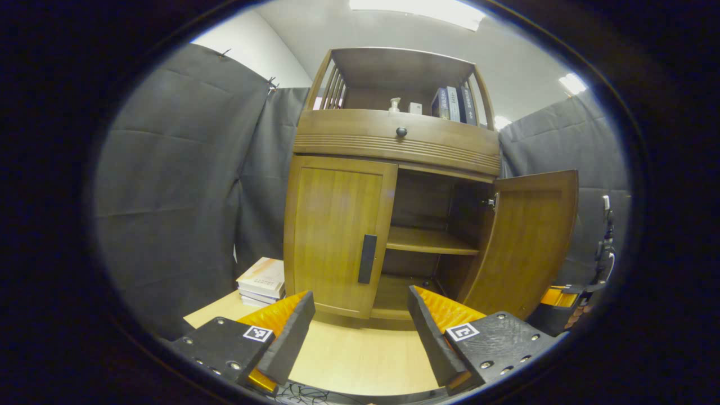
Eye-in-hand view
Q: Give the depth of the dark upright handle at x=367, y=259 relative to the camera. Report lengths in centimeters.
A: Maybe 43.4 cm.
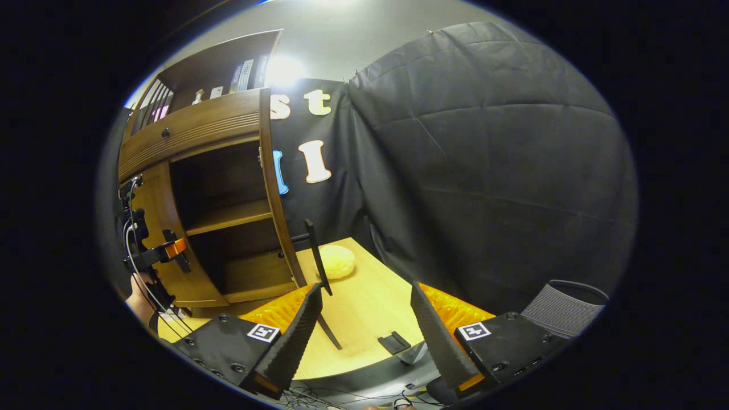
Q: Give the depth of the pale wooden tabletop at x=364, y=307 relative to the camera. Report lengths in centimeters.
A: Maybe 48.8 cm.
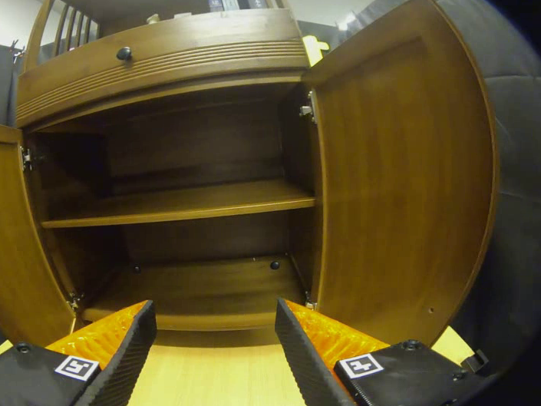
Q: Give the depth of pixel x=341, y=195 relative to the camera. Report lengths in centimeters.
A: Maybe 29.6 cm.
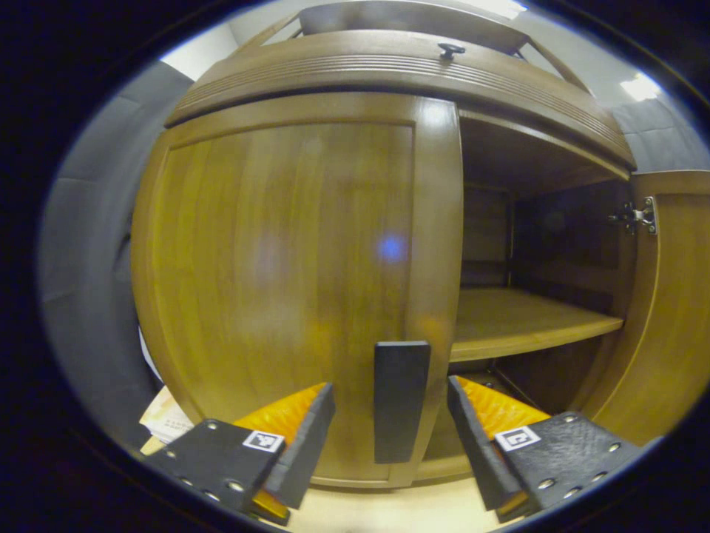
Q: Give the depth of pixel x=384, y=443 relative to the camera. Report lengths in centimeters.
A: Maybe 14.4 cm.
